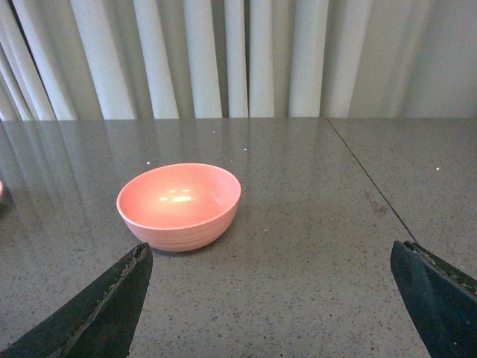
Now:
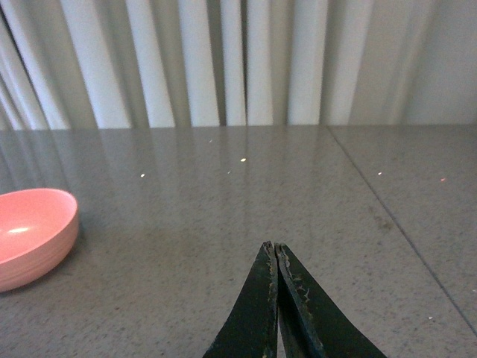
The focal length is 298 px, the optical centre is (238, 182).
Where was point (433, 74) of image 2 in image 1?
[431, 68]
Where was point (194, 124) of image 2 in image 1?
[197, 116]
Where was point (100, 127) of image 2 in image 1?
[106, 118]
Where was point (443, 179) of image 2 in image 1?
[438, 168]
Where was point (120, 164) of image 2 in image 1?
[126, 153]
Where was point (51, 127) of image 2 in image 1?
[58, 118]
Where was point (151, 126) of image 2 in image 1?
[156, 117]
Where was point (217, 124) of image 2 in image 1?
[220, 116]
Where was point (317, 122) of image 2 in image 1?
[317, 115]
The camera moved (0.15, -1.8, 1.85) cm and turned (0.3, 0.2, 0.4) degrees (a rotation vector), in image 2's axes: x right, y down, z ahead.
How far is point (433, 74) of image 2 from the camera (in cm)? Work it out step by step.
In image 1: (431, 68)
Lens distortion: small
Corrected for the turn = (431, 68) rotated by (-0.3, -0.2, -0.4) degrees = (428, 69)
Shift in x = 428 − 433 = -5 px, too small to triangulate
Depth by eye ≈ 66.2 cm
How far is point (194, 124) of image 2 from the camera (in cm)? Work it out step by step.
In image 1: (197, 116)
Lens distortion: small
Corrected for the turn = (197, 116) rotated by (-0.3, -0.2, -0.4) degrees = (196, 118)
Shift in y = 118 − 124 = -6 px, too small to triangulate
Depth by eye ≈ 71.5 cm
